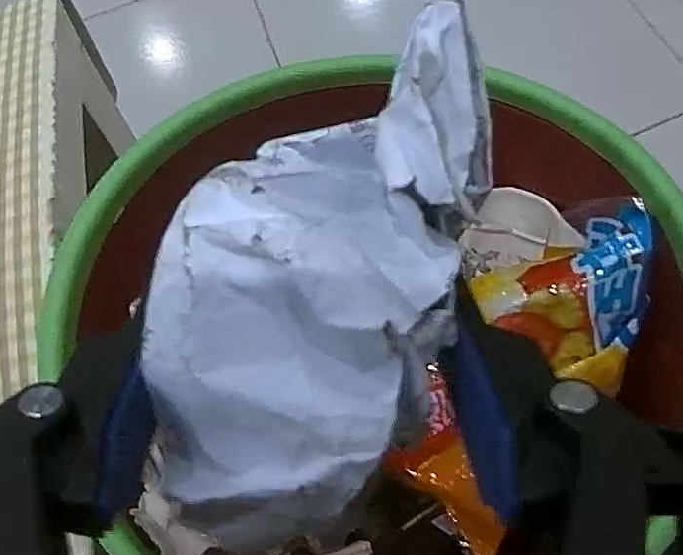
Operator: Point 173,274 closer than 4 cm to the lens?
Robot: No.
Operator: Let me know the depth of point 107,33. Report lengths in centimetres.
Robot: 91.7
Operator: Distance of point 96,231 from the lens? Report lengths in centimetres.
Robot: 21.1
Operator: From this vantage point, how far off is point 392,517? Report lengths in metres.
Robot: 0.227
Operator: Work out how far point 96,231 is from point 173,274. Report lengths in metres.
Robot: 0.137
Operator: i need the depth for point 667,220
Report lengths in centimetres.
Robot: 19.3
